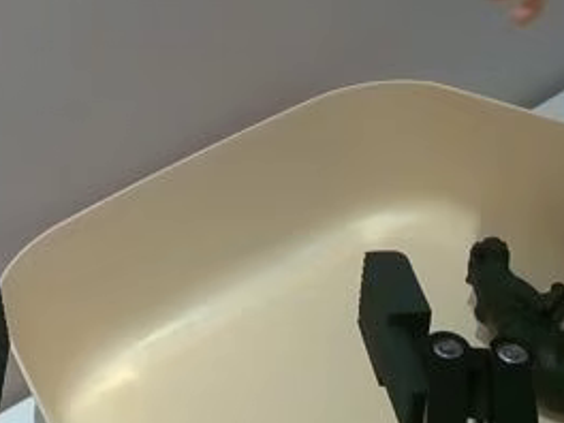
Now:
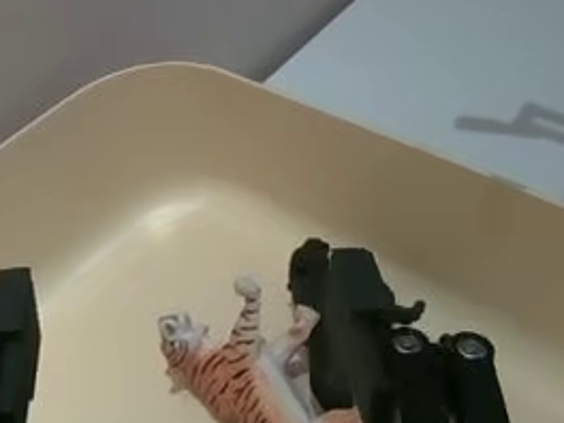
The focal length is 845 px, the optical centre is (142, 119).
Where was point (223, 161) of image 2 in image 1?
[437, 178]
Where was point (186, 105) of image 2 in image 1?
[407, 123]
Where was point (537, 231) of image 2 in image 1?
out of view
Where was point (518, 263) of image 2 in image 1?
out of view
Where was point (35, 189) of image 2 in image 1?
[265, 174]
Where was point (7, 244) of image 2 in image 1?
[236, 217]
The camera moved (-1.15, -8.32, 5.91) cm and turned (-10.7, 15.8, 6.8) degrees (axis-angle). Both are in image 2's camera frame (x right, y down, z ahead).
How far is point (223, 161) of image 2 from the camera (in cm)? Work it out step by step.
In image 1: (437, 178)
Lens distortion: small
Corrected for the turn = (437, 178) rotated by (10.7, -15.8, -6.8) degrees = (189, 0)
Parallax in y = 0 - 161 = -161 px
Pixels from centre = 0 - 119 = -119 px
Depth = (focal length × move down - pixels from centre × move ahead) / parallax = (845 × (-8.32) - (-119) × 5.91) / (-161) = (-7030.4 - (-703.29)) / (-161) = -6327.11 / (-161) = 39.3 cm
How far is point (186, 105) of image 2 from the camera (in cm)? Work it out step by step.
In image 1: (407, 123)
Lens distortion: small
Corrected for the turn = (407, 123) rotated by (10.7, -15.8, -6.8) degrees = (158, -51)
Parallax in y = -51 - 105 = -156 px
Pixels from centre = -51 - 119 = -170 px
Depth = (focal length × move down - pixels from centre × move ahead) / parallax = (845 × (-8.32) - (-170) × 5.91) / (-156) = (-7030.4 - (-1004.7)) / (-156) = -6025.7 / (-156) = 38.6 cm
